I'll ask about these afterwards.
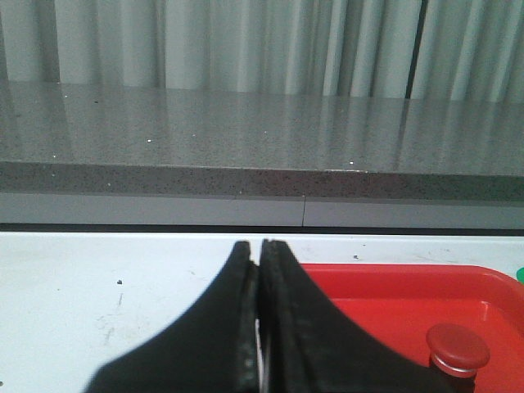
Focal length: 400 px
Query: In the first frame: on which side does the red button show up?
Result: Right.
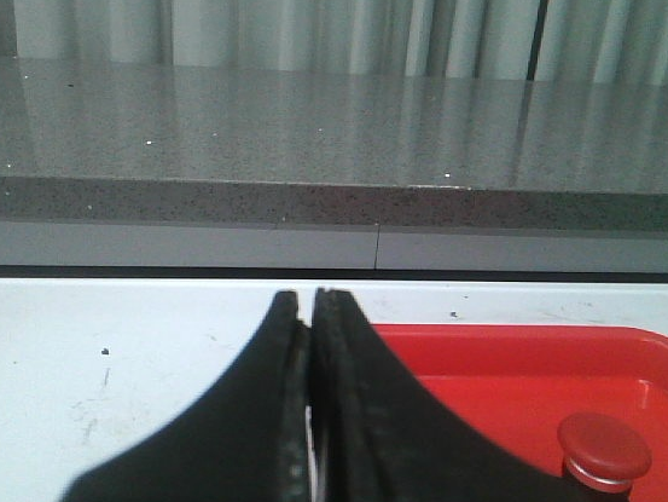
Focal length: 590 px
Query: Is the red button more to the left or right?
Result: Right.
